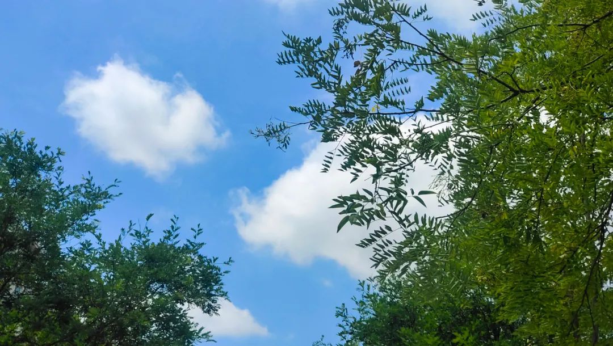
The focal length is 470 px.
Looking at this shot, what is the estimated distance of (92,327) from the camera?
15086 mm

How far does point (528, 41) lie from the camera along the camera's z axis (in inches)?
316

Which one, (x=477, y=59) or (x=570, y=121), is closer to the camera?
(x=477, y=59)

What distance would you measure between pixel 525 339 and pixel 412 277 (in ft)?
30.8

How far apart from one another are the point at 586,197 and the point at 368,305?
958 centimetres

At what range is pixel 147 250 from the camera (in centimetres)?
1645

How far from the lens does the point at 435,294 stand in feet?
15.4

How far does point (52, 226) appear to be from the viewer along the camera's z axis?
15.6 m

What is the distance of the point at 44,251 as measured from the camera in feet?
52.8

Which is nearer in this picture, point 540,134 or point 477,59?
point 477,59

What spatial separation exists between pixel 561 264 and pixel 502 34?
10.2ft

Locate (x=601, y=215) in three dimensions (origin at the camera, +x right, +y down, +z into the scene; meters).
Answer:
(3.81, 0.55, 6.12)

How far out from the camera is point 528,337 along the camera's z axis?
11594mm

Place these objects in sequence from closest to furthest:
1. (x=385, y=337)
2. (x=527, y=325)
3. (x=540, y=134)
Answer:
(x=540, y=134)
(x=527, y=325)
(x=385, y=337)

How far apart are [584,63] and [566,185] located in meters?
1.72

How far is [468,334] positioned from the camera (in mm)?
12094

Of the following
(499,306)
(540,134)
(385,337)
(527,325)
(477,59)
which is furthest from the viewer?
(385,337)

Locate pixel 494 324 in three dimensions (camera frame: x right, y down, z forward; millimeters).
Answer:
(5201, 4197, 13086)

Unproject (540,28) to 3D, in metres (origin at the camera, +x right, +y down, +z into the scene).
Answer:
(3.13, -1.94, 6.33)

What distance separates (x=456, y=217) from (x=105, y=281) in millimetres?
13501

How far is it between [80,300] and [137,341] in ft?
7.48

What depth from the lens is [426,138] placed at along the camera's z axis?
15.2ft

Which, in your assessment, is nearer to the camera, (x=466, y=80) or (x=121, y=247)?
(x=466, y=80)
